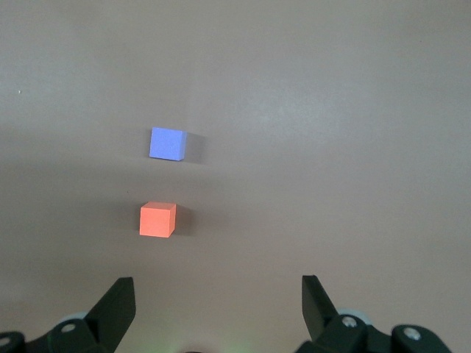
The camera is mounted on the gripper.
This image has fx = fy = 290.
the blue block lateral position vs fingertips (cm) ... 13 to the left
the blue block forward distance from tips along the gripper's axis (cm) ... 42
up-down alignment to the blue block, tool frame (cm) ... 8 up
